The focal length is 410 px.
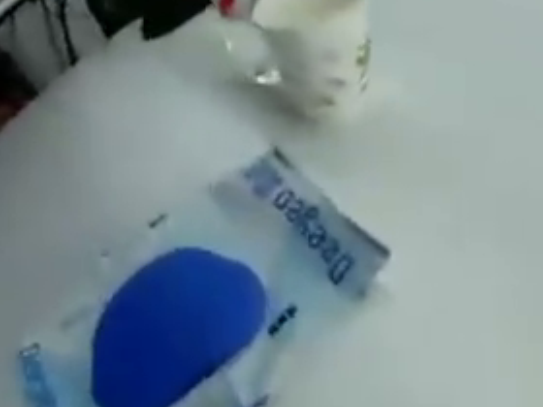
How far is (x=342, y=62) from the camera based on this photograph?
22.3cm

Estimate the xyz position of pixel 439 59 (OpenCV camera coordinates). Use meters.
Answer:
(0.121, -0.114, 0.282)

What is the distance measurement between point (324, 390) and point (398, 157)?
13.8cm

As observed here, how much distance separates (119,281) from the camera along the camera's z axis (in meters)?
0.230

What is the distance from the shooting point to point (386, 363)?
0.544ft

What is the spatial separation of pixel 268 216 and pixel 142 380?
10.7 cm

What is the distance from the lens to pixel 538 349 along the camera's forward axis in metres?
0.146

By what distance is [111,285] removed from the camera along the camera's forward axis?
0.231 metres

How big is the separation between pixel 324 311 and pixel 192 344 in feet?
0.218

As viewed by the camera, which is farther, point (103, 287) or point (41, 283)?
point (41, 283)

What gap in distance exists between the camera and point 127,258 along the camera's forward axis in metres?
0.241

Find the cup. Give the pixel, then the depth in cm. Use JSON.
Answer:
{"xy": [317, 37], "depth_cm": 20.7}

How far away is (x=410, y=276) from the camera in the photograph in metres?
0.187

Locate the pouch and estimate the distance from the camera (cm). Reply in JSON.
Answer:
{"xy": [185, 342], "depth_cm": 19.2}

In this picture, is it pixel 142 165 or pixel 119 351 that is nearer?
pixel 119 351

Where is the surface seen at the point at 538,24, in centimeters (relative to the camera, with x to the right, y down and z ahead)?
(22.4, -17.4, 28.8)

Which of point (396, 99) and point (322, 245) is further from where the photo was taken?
point (396, 99)

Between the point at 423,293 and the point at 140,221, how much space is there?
182 millimetres

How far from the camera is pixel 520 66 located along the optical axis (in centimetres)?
25.7
